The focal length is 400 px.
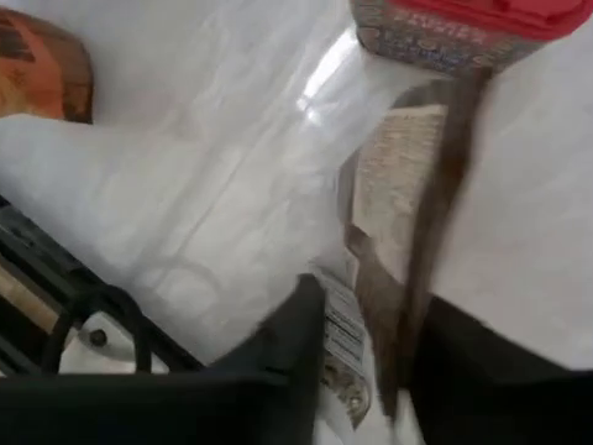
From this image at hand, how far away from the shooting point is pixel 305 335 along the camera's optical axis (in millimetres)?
71

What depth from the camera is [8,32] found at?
0.522 feet

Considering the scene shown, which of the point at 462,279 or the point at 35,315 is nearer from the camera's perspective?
the point at 462,279

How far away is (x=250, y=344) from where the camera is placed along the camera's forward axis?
6.8 centimetres

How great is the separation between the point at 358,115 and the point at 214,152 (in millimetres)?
67

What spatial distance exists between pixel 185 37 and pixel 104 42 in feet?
0.12

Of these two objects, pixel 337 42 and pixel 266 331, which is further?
pixel 337 42

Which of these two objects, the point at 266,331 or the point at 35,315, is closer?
the point at 266,331

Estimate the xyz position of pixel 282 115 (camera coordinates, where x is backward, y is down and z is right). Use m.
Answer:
(-0.177, -0.047, -0.006)

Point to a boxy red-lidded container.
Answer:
(463,31)

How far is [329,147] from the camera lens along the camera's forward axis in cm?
17.7

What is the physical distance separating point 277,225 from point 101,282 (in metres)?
0.10

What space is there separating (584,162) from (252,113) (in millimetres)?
142

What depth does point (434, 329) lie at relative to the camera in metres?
0.07

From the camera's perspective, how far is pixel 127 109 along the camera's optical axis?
18.7 cm

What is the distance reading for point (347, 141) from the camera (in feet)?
0.57

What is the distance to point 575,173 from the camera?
0.527ft

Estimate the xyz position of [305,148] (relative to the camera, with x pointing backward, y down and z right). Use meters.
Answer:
(-0.179, -0.033, 0.004)
